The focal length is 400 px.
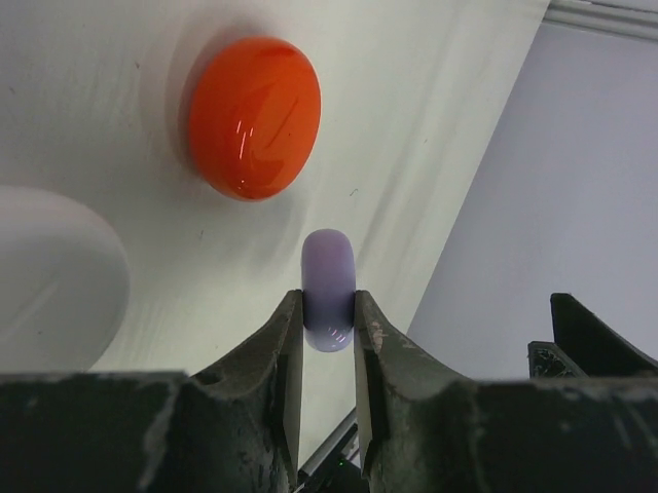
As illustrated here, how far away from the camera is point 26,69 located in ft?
0.243

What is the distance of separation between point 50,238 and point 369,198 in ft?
0.697

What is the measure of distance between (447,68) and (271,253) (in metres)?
0.215

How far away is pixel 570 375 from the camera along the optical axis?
0.205 m

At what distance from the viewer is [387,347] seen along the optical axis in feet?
0.305

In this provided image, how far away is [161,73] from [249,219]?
0.222 feet

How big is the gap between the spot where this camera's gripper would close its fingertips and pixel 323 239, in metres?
0.021

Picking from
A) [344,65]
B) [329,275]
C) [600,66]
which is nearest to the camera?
[329,275]

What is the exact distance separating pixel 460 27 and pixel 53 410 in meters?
0.329

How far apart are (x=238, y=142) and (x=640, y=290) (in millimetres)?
758

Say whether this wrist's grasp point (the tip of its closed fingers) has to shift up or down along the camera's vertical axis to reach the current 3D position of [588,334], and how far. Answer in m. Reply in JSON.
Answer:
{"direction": "down", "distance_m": 0.044}

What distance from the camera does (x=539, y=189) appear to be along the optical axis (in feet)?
2.282

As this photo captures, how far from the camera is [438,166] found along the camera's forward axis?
41.4cm

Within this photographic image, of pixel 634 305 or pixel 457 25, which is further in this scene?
pixel 634 305

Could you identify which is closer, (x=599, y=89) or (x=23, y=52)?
(x=23, y=52)

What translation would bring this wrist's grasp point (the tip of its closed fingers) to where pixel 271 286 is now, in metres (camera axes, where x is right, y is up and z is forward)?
(-0.029, -0.001, 0.049)

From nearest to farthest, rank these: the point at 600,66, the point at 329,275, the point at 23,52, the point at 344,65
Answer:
the point at 23,52, the point at 329,275, the point at 344,65, the point at 600,66

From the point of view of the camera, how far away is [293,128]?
12.1cm

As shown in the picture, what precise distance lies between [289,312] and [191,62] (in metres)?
0.073

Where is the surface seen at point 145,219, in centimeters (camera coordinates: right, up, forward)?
(-5.4, 0.7, 11.3)

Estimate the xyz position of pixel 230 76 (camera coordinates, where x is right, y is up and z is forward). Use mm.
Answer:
(-26, 42, 100)

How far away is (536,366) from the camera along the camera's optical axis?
214mm

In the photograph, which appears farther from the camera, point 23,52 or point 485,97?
point 485,97

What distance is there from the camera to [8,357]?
7.4 centimetres

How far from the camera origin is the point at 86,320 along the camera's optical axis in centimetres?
8.5

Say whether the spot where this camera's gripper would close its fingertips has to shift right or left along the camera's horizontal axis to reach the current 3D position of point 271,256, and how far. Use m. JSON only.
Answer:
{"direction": "left", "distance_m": 0.027}

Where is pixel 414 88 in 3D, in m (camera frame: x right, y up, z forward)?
(0.051, 0.101, 0.258)
